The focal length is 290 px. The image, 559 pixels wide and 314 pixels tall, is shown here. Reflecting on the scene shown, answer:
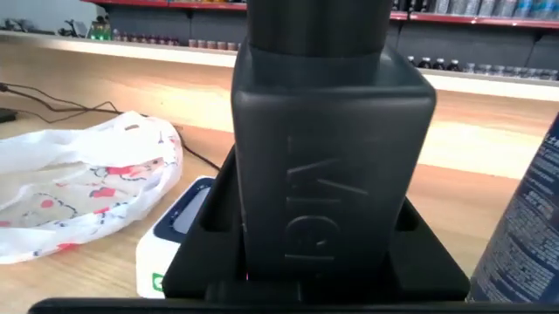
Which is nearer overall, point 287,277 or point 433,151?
point 287,277

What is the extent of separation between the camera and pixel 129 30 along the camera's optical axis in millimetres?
2104

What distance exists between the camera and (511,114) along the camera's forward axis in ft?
1.432

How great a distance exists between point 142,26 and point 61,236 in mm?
2215

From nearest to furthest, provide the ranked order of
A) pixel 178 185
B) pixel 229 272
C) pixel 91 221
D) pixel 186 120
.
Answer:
1. pixel 229 272
2. pixel 91 221
3. pixel 178 185
4. pixel 186 120

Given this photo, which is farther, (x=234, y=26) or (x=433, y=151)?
(x=234, y=26)

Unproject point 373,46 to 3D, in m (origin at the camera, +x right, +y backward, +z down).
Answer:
(0.020, -0.059, -0.023)

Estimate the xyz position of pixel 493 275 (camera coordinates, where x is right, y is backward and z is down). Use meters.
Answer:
(0.160, -0.207, 0.089)

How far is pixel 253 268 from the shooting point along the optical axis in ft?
0.243

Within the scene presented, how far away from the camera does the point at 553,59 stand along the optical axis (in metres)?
1.564

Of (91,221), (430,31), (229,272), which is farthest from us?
(430,31)

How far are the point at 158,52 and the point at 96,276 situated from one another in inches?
17.46

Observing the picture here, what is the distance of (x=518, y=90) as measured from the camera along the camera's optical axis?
39.8cm

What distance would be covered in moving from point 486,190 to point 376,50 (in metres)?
0.496

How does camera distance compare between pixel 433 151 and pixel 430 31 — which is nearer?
pixel 433 151

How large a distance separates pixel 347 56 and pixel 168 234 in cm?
20.8

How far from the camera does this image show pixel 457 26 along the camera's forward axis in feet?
5.383

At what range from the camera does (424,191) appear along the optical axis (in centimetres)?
43.6

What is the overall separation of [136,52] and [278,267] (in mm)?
623

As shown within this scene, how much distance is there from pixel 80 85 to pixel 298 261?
827mm

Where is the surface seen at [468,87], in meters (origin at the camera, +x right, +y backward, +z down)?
(0.283, -0.418, -0.101)

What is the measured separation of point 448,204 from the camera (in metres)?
0.407

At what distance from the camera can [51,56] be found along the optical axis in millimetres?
695
